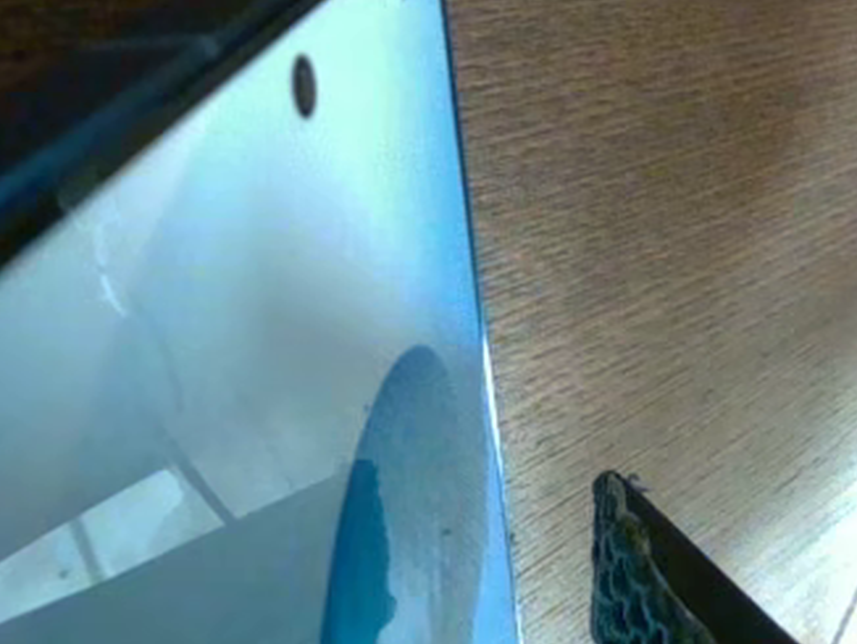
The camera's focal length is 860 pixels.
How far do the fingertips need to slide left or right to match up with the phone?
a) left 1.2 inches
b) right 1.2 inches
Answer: a
